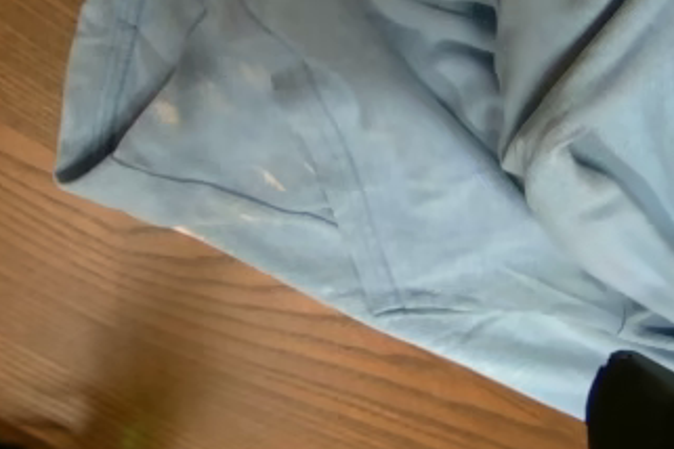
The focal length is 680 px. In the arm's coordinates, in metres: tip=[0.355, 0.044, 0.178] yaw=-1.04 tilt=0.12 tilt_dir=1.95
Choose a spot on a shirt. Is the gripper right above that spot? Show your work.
Shirt: at (441, 133)
Where the gripper would land: (331, 23)
Offset right in the picture ≈ 0.046 m
Offset up in the picture ≈ -0.042 m
Picture right, in the arm's axes = (cos(yaw), sin(yaw)) = (cos(-1.04), sin(-1.04)) = (0.506, -0.862)
Picture up, in the arm's axes = (-sin(yaw), cos(yaw)) = (0.862, 0.506)
Move = offset right * picture right + offset up * picture up = 0.046 * (0.506, -0.862) + (-0.042) * (0.862, 0.506) = (-0.013, -0.061) m
New position = tip + move = (0.355, 0.044) + (-0.013, -0.061) = (0.342, -0.017) m
Length of the move = sqrt((-0.013)^2 + (-0.061)^2) = 0.062 m
Lined up (within 0.02 m)? 0.062 >= 0.02, so no
